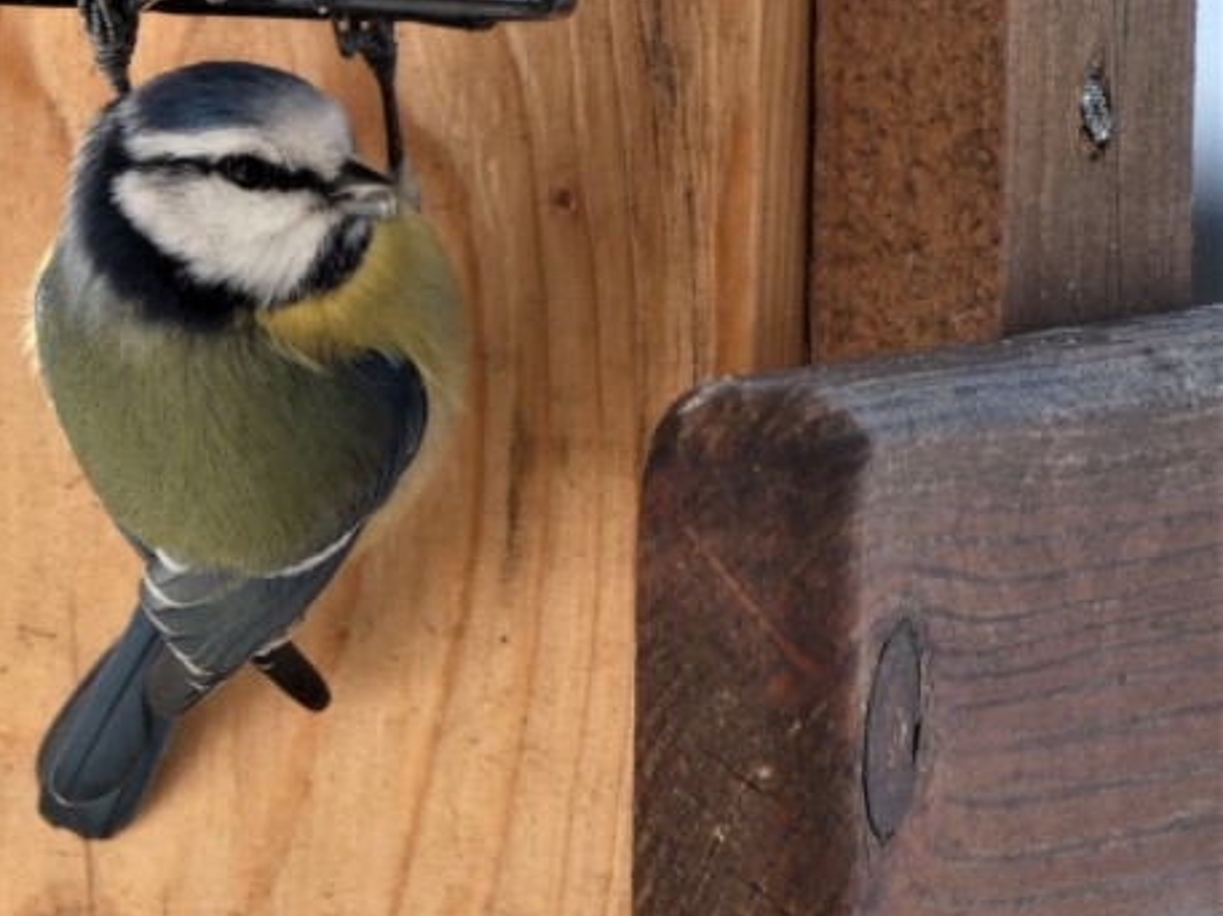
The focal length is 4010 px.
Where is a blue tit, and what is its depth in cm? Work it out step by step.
Pixel: (231, 389)
Opposite edges: (119, 828), (285, 73)
Span in the image = √((285 − 119)² + (828 − 73)²) = 773 px
Actual span ≈ 10.8 cm
Depth = focal length × actual span ÷ span in the image = 4010 × 10.8 ÷ 773 = 56.0 cm
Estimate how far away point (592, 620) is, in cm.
57.2
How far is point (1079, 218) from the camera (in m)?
0.55
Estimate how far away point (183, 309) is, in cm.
56.5
